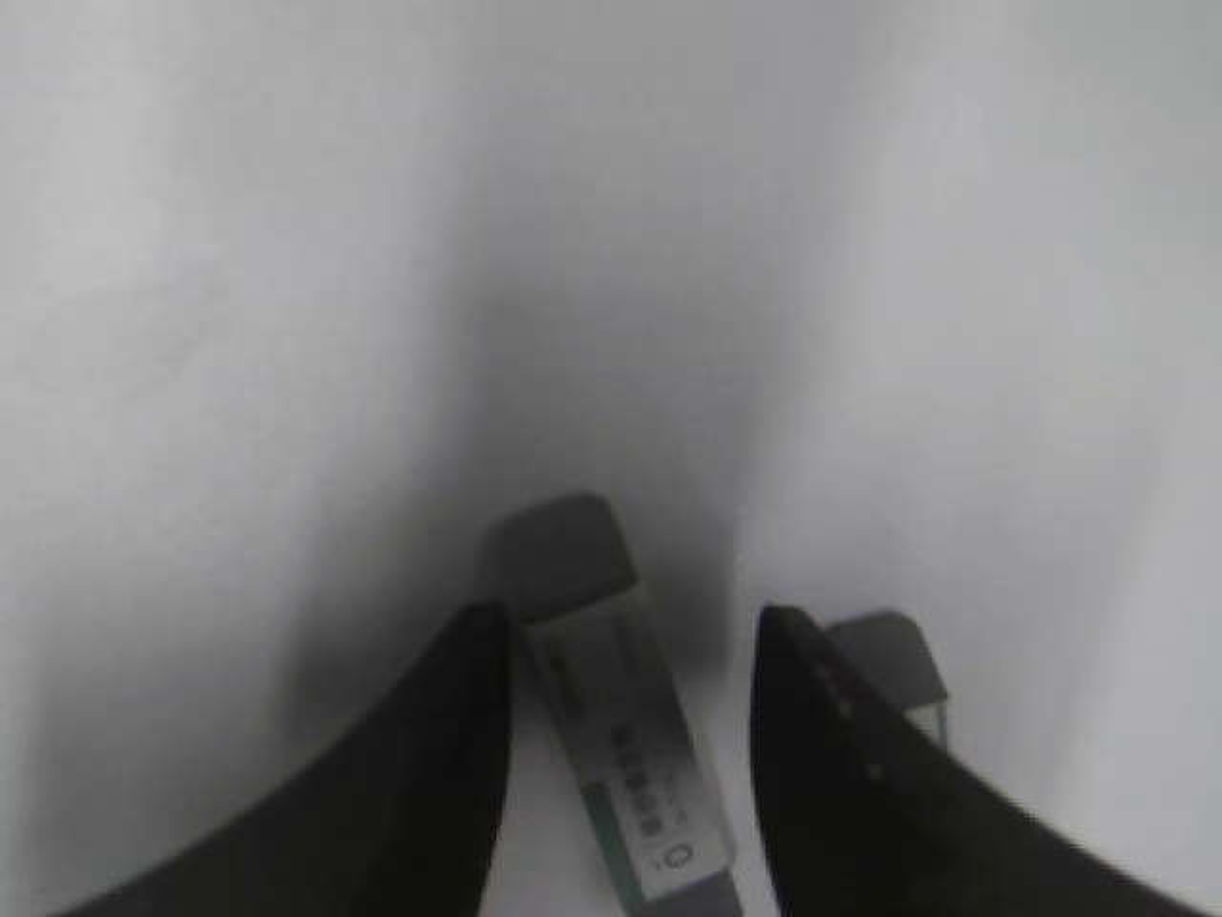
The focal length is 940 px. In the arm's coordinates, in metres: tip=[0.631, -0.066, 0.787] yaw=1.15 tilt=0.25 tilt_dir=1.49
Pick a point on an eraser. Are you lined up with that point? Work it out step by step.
Eraser: at (621, 734)
Where the gripper would land: (628, 672)
Gap right in the image: about -0.001 m
Gap up in the image: about -0.007 m
Image right, in the arm's axes = (cos(yaw), sin(yaw)) = (cos(1.15), sin(1.15)) = (0.408, 0.913)
Image up, in the arm's axes = (-sin(yaw), cos(yaw)) = (-0.913, 0.408)
Move = gap right * image right + gap up * image up = -0.001 * (0.408, 0.913) + (-0.007) * (-0.913, 0.408) = (0.006, -0.004) m
New position = tip + move = (0.631, -0.066) + (0.006, -0.004) = (0.637, -0.070) m
Length of the move = sqrt(0.006^2 + (-0.004)^2) = 0.007 m
Lined up (within 0.02 m)? 0.007 < 0.02, so yes
